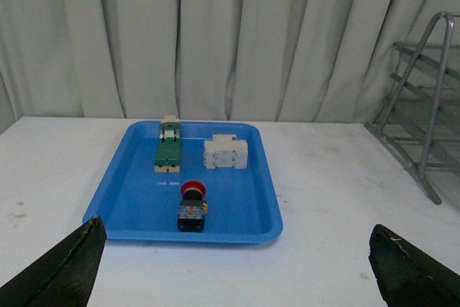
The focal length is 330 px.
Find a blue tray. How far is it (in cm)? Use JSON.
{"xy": [259, 188], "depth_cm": 52.3}
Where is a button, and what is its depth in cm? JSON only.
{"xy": [191, 205], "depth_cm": 45.6}
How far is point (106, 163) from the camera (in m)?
0.599
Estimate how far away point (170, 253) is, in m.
0.424
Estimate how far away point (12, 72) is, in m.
0.675
